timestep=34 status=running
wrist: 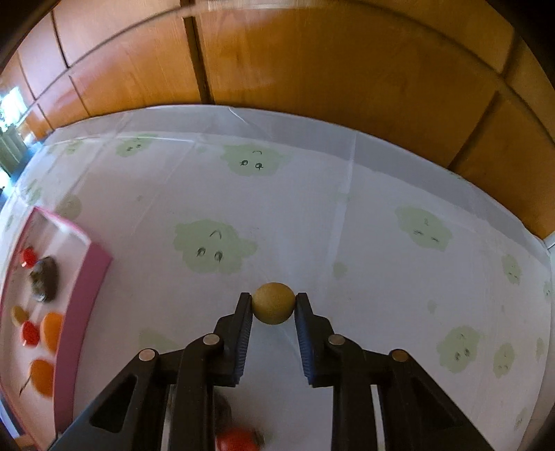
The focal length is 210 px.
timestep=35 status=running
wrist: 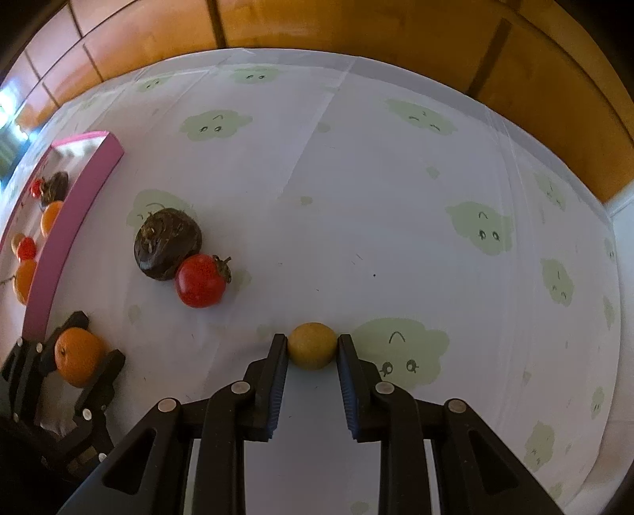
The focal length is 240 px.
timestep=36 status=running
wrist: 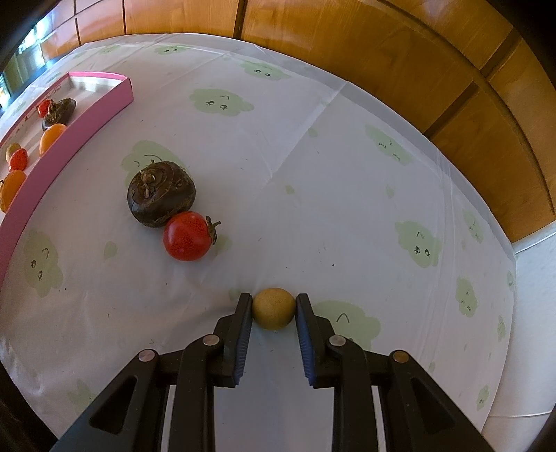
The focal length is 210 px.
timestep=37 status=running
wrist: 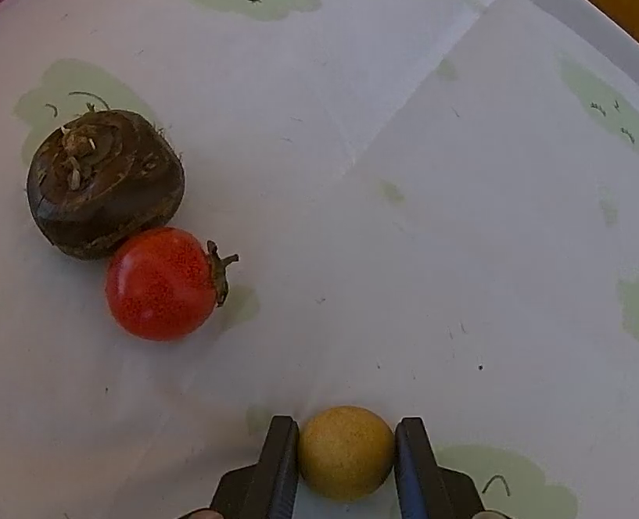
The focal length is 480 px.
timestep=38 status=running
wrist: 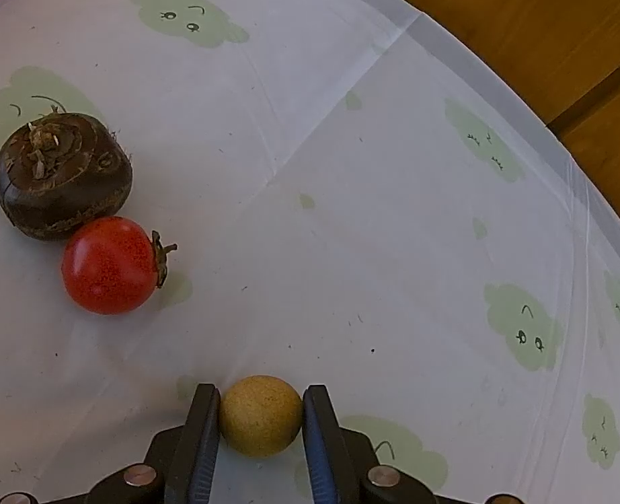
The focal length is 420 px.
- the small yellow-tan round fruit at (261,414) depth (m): 0.104
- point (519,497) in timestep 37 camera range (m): 0.123
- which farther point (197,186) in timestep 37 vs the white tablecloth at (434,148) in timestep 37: white tablecloth at (434,148) in timestep 37
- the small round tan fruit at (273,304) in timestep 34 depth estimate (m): 0.109
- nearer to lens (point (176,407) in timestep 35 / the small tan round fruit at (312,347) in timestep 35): point (176,407) in timestep 35
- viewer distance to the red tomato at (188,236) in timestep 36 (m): 0.107
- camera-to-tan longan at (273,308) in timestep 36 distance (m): 0.107
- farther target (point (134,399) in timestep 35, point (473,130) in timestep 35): point (473,130) in timestep 35
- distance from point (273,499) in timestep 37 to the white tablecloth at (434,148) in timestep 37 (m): 0.132
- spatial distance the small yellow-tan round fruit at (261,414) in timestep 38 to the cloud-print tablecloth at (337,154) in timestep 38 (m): 0.118
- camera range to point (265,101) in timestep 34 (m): 0.244
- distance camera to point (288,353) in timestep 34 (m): 0.126
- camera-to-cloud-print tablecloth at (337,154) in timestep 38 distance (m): 0.180
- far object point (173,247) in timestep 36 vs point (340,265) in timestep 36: point (340,265) in timestep 36
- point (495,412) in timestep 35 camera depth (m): 0.110
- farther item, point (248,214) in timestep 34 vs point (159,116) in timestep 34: point (159,116) in timestep 34
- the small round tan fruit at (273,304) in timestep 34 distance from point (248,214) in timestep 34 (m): 0.084
